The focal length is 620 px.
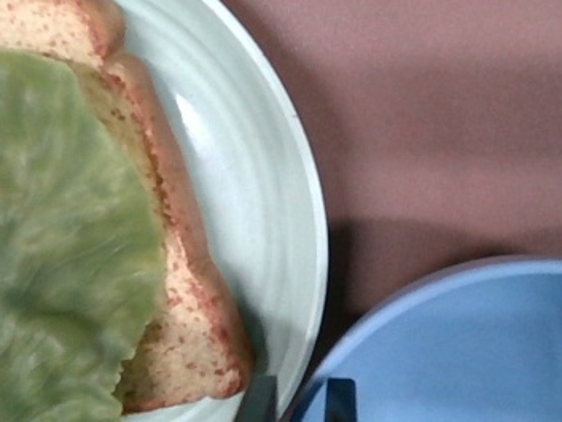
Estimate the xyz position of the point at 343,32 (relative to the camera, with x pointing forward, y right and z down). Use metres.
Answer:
(0.190, 0.019, -0.055)

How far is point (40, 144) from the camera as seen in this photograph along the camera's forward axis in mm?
178

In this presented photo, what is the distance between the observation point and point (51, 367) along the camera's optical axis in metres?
0.181

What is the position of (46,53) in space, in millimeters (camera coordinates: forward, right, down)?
(178, -65, -44)

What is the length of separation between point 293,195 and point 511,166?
0.231ft

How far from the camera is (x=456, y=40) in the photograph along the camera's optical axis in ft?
0.610

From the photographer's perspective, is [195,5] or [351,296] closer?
[195,5]

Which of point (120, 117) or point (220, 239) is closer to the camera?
point (120, 117)

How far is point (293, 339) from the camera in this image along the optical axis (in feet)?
0.627

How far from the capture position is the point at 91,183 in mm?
176

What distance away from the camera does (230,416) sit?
20.6cm

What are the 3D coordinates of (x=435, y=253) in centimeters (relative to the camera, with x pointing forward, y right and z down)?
(20.0, 5.1, 1.4)

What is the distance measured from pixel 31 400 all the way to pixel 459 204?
14.2 centimetres

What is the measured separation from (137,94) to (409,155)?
85mm

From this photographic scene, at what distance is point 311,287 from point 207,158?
0.052m

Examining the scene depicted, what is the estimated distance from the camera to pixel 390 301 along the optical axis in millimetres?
154

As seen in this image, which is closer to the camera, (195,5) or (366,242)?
(195,5)

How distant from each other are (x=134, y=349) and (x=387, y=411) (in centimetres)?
8.1

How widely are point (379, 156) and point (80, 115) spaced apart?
0.293 feet

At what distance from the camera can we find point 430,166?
19.4 centimetres

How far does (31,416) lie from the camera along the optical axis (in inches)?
7.37
